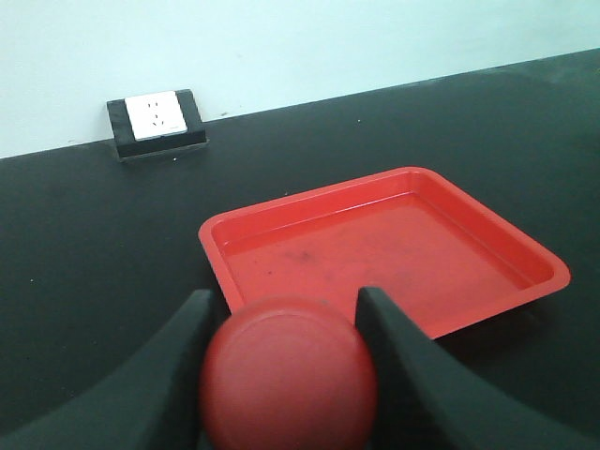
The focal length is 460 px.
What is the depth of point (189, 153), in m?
0.780
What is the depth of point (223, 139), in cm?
82.2
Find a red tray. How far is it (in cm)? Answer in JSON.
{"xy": [398, 230], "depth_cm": 57.6}
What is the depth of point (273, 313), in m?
0.096
